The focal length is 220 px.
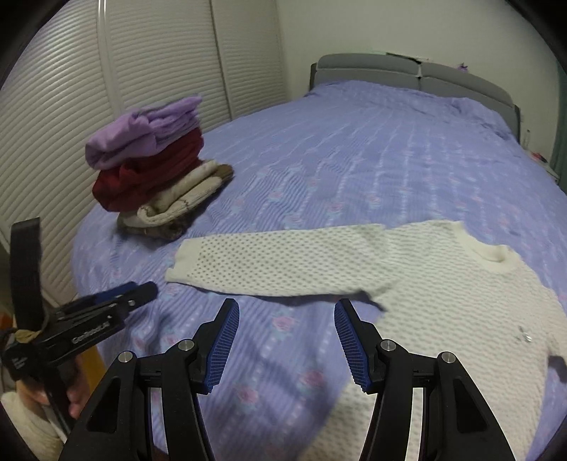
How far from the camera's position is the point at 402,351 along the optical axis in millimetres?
68

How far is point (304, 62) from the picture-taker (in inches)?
62.95

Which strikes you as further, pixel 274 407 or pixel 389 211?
pixel 389 211

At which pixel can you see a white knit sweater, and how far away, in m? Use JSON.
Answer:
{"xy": [442, 283], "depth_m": 0.190}

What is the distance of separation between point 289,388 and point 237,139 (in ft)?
2.07

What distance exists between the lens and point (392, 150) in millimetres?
419

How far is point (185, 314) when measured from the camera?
0.731ft

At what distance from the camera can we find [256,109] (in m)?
1.67

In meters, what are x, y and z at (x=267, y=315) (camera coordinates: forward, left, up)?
(0.216, 0.020, -0.073)

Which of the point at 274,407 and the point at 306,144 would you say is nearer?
the point at 274,407

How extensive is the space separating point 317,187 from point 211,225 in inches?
6.96

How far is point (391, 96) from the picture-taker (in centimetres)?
100.4

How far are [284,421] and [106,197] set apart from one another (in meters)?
0.42

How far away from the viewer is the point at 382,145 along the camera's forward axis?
44.2 cm

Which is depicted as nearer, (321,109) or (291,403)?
(291,403)

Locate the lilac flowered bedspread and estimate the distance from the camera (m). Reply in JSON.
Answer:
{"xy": [354, 148], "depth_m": 0.437}

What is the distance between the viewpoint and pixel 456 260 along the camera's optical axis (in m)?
0.20

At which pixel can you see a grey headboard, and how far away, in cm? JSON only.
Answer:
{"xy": [407, 74], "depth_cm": 110.3}

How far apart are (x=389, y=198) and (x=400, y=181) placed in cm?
5.8

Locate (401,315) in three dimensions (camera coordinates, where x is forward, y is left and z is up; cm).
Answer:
(17.9, -10.8, -6.8)
